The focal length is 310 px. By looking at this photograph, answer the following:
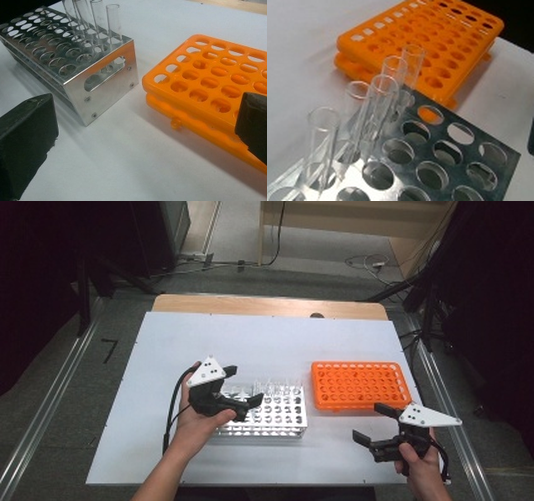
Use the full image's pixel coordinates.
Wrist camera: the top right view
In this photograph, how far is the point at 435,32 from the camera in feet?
1.253

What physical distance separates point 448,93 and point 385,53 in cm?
7.3

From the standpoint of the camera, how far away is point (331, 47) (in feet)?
1.235

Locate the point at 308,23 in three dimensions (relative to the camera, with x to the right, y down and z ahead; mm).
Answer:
(-124, -104, 401)

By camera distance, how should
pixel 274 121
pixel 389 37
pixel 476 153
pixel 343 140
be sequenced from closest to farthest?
pixel 343 140 → pixel 476 153 → pixel 274 121 → pixel 389 37

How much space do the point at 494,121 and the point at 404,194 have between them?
0.223 metres

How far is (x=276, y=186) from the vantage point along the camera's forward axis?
0.491 feet

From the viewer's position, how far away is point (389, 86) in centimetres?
17.6

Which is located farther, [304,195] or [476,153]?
[476,153]

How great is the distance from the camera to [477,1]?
3.601 ft

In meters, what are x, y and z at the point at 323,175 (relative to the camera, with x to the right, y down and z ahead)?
(-0.042, 0.041, 0.163)

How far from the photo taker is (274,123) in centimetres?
26.5

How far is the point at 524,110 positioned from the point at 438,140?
23.0cm

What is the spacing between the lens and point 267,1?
16.14 inches

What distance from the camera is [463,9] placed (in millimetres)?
461

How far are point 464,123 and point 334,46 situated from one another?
0.213 meters

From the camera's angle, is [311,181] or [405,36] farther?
[405,36]
